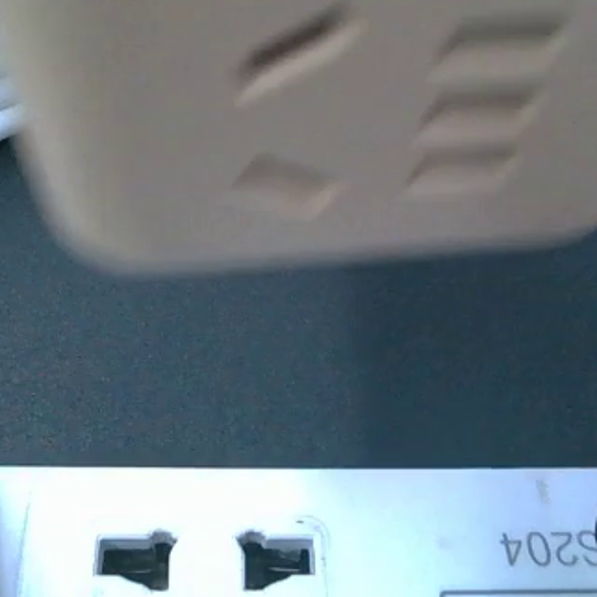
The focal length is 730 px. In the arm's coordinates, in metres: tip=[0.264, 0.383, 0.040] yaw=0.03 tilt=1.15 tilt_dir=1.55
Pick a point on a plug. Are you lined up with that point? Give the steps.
Plug: at (366, 2)
Spot straight below the gripper: (267, 497)
Gap right in the picture ≈ -0.002 m
Gap up in the picture ≈ 0.001 m
Picture right, in the arm's axes = (cos(yaw), sin(yaw)) = (cos(0.03), sin(0.03)) = (1.000, 0.030)
Picture up, in the arm's axes = (-sin(yaw), cos(yaw)) = (-0.030, 1.000)
Move = gap right × picture right + gap up × picture up = -0.002 × (1.000, 0.030) + 0.001 × (-0.030, 1.000) = (-0.002, 0.001) m
New position = tip + move = (0.264, 0.383) + (-0.002, 0.001) = (0.262, 0.384) m
Length of the move = √((-0.002)² + 0.001²) = 0.002 m
Lined up (within 0.02 m)? 0.002 < 0.02, so yes
